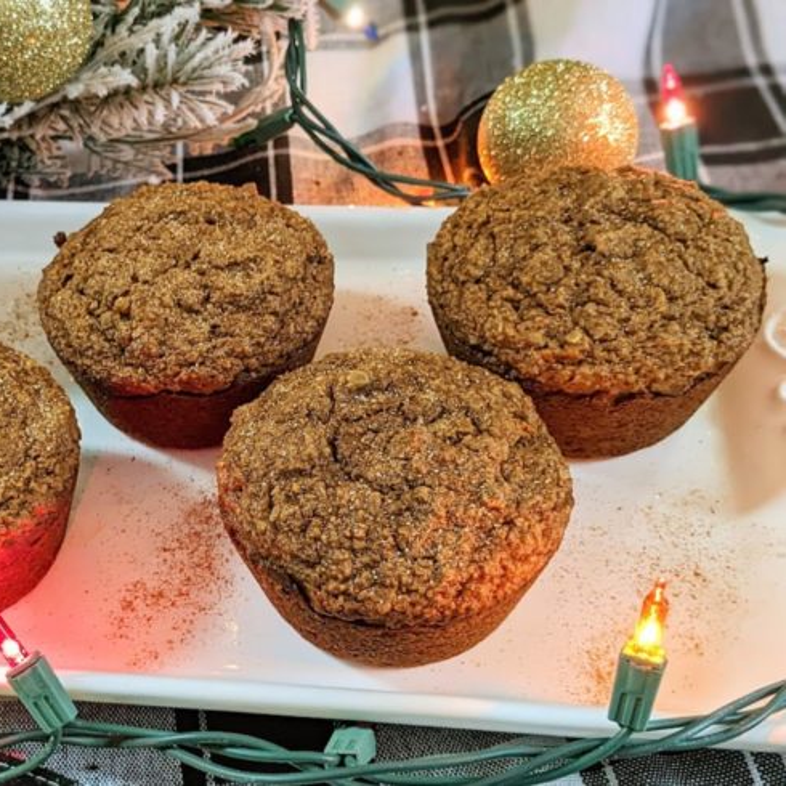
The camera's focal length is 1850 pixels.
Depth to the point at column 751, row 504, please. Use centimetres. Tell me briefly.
I'd estimate 42.6 cm.

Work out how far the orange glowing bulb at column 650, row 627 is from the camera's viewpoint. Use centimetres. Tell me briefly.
About 35.1 cm from the camera.

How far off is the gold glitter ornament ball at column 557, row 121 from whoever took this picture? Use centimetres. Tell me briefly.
Depth: 46.9 cm.

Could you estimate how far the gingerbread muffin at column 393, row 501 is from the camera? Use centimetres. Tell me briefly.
About 38.6 cm.

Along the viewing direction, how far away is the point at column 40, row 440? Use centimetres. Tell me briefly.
About 40.7 cm.

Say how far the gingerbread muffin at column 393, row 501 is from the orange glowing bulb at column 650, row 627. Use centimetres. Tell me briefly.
They're about 6.1 cm apart.

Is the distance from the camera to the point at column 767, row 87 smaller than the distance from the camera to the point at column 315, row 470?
No.

